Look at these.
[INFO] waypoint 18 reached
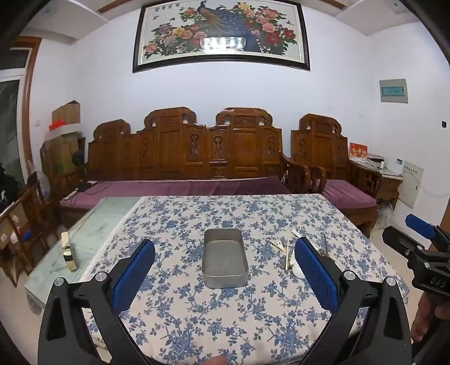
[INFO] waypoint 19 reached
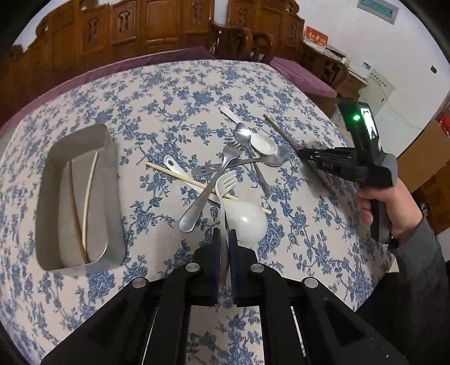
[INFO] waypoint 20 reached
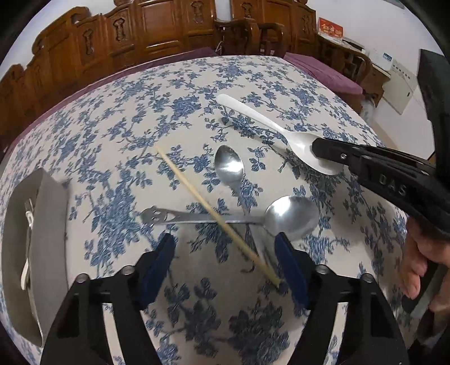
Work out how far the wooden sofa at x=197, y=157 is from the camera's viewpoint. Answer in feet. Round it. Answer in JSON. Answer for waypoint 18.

{"answer_ft": 5}

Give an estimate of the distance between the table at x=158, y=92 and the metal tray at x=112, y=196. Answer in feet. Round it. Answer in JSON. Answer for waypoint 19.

{"answer_ft": 1}

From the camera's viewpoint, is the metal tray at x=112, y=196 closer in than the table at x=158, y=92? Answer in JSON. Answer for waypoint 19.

{"answer": true}

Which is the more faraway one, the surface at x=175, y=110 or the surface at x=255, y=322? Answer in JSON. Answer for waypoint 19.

{"answer": "surface at x=175, y=110"}

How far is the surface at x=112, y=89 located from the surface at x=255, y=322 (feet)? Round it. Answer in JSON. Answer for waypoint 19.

{"answer_ft": 2}

